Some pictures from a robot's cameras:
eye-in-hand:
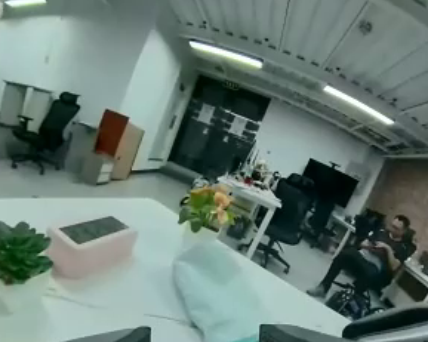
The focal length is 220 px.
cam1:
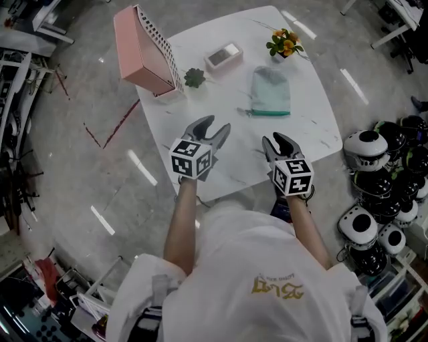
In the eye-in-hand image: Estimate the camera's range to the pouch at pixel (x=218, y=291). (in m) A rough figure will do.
0.3 m.
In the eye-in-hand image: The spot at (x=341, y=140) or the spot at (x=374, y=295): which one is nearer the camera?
The spot at (x=374, y=295).
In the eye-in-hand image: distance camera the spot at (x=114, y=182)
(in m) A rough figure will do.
3.2 m.
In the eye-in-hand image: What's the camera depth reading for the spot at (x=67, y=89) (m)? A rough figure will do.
3.1 m.
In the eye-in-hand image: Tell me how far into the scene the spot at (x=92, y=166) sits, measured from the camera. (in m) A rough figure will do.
2.7 m.
